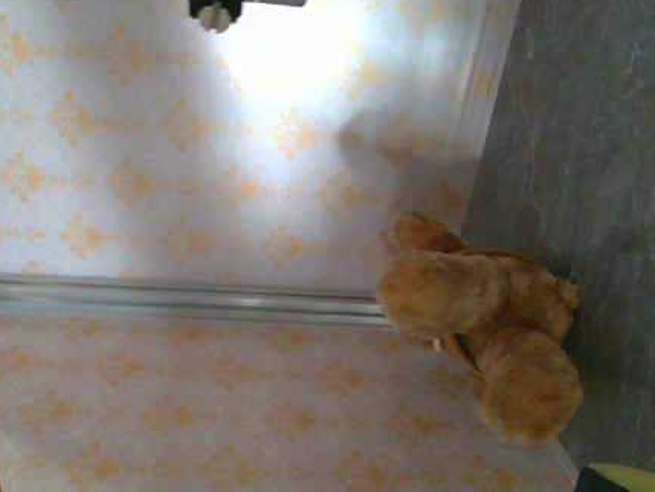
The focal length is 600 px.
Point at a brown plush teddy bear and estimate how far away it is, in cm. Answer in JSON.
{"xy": [486, 306], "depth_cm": 44.0}
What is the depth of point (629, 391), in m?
0.420
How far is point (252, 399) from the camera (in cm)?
63.5
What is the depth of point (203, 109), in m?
0.661
